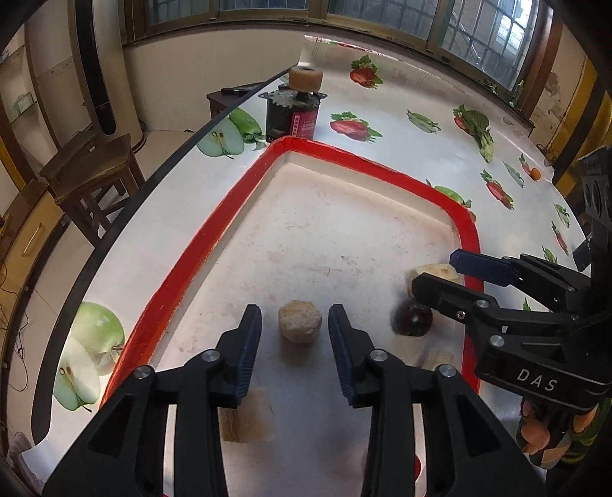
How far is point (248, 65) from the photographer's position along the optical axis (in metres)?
1.059

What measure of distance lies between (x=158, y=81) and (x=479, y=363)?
1989mm

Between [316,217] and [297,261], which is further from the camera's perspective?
[316,217]

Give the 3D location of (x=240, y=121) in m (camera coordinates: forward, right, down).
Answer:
(0.235, -0.061, -0.147)

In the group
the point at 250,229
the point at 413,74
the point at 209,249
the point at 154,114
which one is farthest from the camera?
the point at 154,114

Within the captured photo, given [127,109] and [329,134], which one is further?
[127,109]

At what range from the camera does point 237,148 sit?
9.03 inches

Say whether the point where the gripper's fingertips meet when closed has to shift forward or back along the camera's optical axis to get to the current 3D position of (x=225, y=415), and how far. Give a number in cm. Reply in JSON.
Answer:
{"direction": "back", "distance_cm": 4.1}

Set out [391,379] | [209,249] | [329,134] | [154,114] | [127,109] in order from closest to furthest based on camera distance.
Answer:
[391,379]
[209,249]
[329,134]
[127,109]
[154,114]

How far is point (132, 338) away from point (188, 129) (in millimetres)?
1915

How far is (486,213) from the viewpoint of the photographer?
235mm

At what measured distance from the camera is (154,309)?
0.368ft

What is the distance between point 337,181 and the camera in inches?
8.71

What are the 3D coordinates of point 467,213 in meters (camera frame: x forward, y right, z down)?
(0.183, 0.169, -0.037)

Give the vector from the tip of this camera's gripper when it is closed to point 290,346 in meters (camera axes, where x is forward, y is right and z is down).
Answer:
(0.005, -0.002, 0.023)

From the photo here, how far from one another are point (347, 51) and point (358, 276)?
493mm

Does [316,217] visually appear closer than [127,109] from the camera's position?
Yes

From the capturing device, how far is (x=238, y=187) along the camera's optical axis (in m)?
0.165

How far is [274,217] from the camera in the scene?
18.7 cm

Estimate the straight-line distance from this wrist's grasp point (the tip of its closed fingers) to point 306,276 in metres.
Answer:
0.037

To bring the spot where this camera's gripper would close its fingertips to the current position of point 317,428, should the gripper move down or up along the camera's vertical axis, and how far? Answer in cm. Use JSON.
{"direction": "down", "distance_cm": 6.9}

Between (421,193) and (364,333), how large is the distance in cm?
17.0

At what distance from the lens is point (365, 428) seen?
0.359 ft

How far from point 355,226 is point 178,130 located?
1954 millimetres

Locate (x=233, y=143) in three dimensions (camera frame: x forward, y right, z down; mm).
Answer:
(228, -64, -115)

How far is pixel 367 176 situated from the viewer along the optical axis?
212mm

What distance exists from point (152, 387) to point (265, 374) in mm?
76
